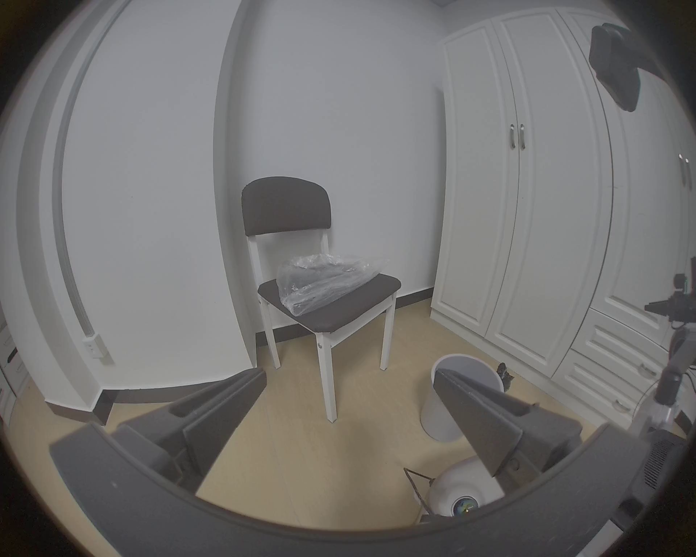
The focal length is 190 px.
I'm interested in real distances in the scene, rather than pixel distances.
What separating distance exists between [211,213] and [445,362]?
847 mm

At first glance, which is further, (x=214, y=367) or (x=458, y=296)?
(x=458, y=296)

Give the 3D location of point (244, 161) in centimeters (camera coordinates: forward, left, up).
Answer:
(64.0, 42.7, 49.0)

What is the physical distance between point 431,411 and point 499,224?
805mm

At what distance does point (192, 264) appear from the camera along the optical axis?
454mm

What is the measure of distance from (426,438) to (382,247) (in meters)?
0.947

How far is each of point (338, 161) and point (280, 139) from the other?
289 millimetres

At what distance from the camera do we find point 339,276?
529 mm

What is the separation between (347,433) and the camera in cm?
52.8

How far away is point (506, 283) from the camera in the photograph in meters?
0.696

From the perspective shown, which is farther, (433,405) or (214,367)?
(214,367)

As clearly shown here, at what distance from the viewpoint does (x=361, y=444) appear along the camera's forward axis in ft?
1.608

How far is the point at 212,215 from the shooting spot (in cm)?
44.3

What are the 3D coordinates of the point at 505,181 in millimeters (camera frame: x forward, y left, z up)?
(603, -683, 423)

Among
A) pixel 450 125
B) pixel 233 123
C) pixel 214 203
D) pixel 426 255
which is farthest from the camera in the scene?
pixel 426 255

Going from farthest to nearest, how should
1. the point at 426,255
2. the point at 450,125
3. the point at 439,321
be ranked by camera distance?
the point at 426,255, the point at 439,321, the point at 450,125

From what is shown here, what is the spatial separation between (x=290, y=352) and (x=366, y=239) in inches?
28.66

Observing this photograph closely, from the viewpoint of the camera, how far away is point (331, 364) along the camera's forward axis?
475 millimetres

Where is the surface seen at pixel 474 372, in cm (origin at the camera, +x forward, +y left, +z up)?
(52.1, -43.0, -31.4)

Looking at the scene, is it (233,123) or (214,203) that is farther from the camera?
(233,123)

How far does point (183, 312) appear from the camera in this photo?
1.568 ft

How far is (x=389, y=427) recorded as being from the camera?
0.541m

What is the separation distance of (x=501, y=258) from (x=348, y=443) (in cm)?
96.4
